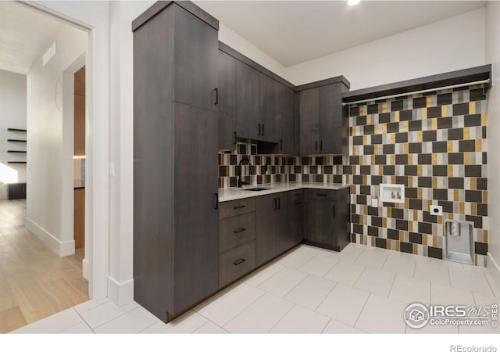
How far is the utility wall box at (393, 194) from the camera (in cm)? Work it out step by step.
Endpoints: (379, 193), (404, 193)
Real size ≈ 34.6 cm
Size in the image = 404 - 379 = 25 px
Focal length ≈ 230 px
Depth = focal length × real size / size in the image = 230 × 34.6 / 25 = 318.3 cm
